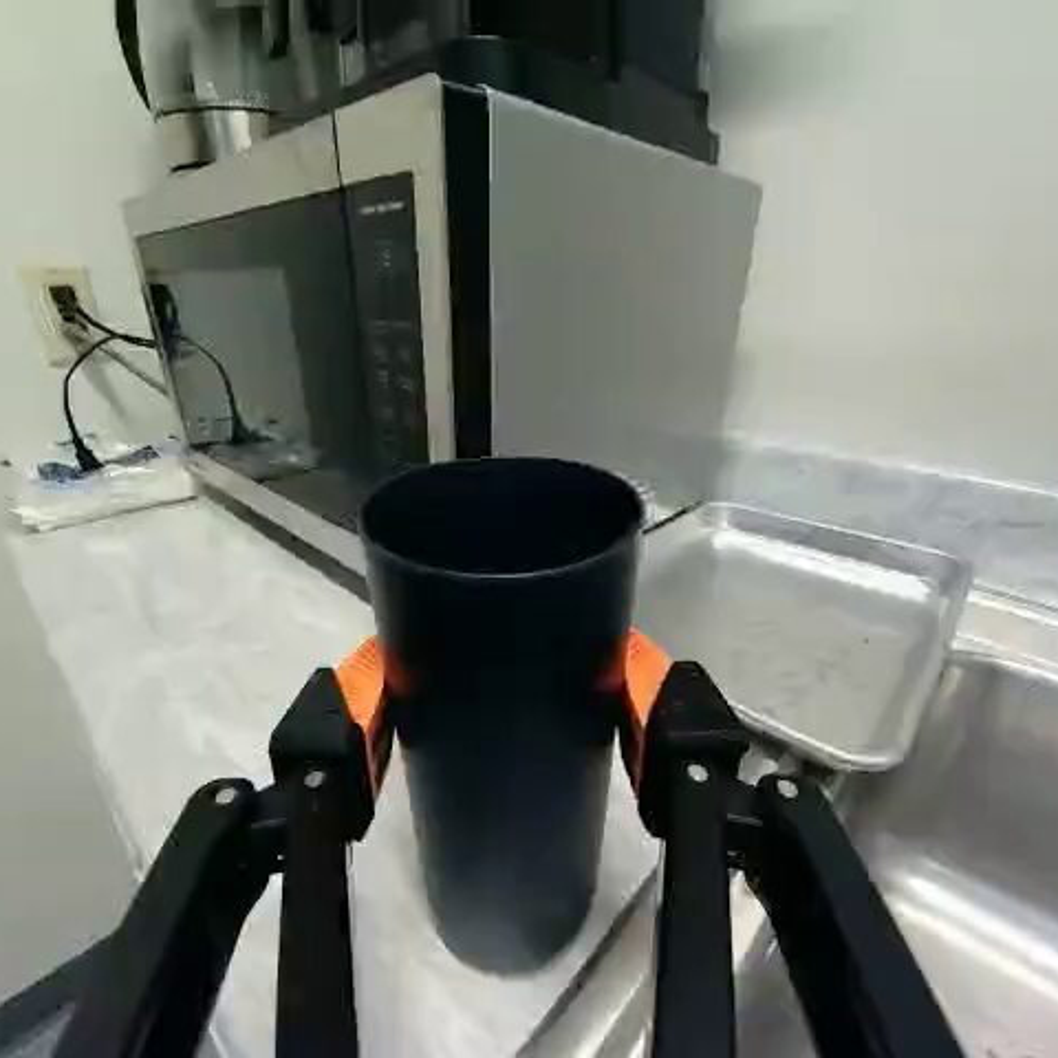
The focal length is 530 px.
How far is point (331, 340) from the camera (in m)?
0.345
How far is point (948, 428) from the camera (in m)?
0.473
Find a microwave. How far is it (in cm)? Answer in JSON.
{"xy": [605, 285], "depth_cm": 34.2}
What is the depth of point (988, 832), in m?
0.394
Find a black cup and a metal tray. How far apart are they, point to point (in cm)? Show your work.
Black cup: at (512, 750), depth ≈ 13.3 cm
Metal tray: at (803, 618), depth ≈ 43.2 cm
Gap across the image ≈ 24.5 cm
Depth gap = 43.2 - 13.3 = 29.9 cm
Total distance = √(gap across the image² + depth gap²) = √(24.5² + 29.9²) = 38.7 cm
